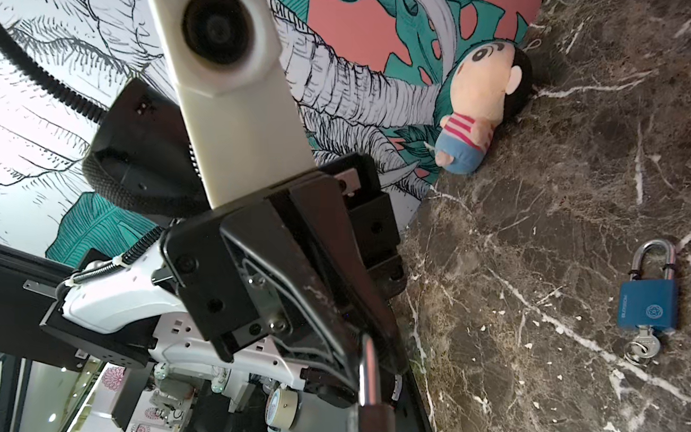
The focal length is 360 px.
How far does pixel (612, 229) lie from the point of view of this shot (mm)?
319 millimeters.
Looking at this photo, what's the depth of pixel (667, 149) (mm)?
305 millimeters.
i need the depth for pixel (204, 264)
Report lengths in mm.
148 millimeters.
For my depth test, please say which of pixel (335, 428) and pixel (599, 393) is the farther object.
Pixel (335, 428).
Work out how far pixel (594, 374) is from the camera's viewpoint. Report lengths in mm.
274 millimeters.
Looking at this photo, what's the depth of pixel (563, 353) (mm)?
307 millimeters.
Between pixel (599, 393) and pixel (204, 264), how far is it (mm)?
312 millimeters.
